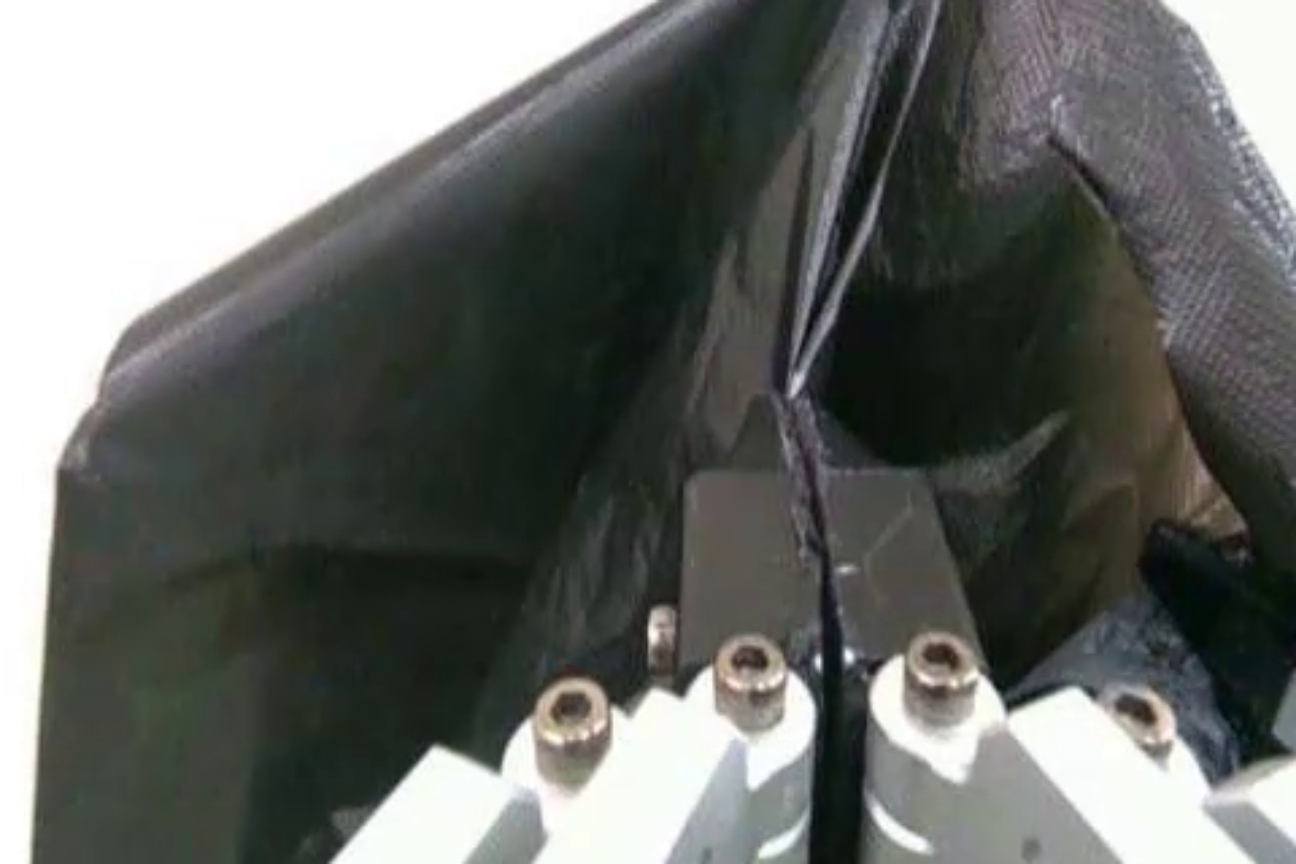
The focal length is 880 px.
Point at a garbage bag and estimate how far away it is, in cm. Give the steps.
Pixel: (911, 182)
Endpoints: (53, 583), (1274, 180)
Size in pixels = √((1274 - 53)² + (583 - 180)²) = 1286 px
Physical size ≈ 18.9 cm
Depth = focal length · physical size / size in pixels = 880 · 18.9 / 1286 = 12.9 cm
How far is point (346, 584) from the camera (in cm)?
16.4
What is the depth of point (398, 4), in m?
0.161
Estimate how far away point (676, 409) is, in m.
0.147
